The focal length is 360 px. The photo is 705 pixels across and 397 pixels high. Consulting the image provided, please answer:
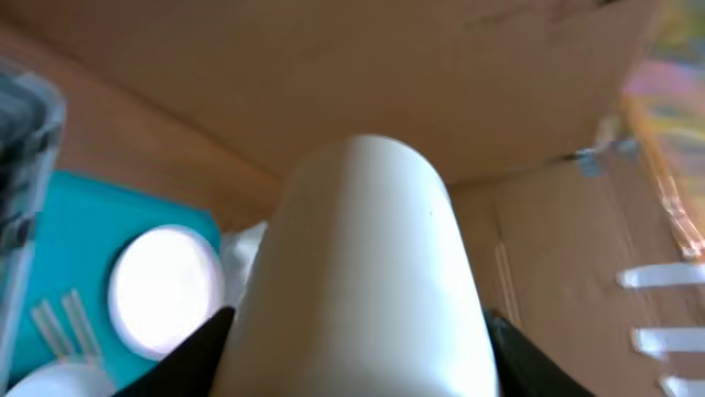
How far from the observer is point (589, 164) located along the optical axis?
98.6 cm

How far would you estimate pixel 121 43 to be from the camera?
47.4 centimetres

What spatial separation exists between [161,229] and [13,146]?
0.20 metres

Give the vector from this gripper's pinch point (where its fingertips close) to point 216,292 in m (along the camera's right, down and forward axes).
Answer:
(-0.231, 0.123, 0.504)

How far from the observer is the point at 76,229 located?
43.8cm

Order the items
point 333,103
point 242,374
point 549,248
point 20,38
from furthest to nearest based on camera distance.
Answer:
point 549,248, point 333,103, point 20,38, point 242,374

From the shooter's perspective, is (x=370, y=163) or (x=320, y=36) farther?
(x=320, y=36)

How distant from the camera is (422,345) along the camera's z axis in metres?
0.06

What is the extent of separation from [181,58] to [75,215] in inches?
9.96

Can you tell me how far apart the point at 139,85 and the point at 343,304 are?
0.62 meters

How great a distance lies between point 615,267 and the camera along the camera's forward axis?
36.18 inches

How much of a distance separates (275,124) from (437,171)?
1.565 ft

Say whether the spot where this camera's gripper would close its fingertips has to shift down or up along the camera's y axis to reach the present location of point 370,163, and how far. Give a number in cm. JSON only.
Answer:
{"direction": "up", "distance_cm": 4.4}

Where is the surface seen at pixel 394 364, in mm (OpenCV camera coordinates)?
(7, 28, 61)

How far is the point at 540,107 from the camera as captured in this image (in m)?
0.72

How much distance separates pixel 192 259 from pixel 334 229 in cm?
56.3

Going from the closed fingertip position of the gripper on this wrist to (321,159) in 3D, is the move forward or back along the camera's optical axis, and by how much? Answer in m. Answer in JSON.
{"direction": "forward", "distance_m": 0.019}

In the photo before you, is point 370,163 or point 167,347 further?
point 167,347

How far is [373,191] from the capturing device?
3.82 inches

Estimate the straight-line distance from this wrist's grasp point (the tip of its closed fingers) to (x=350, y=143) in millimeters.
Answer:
56

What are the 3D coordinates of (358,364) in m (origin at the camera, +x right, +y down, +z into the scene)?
(0.001, 0.028, 0.060)

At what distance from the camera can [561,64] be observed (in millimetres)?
595

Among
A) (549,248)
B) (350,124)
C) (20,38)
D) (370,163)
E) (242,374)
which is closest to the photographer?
(242,374)

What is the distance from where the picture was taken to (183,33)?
1.547 ft

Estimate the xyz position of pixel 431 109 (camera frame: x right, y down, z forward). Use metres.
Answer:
(0.149, -0.174, 0.693)

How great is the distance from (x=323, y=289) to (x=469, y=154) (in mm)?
886
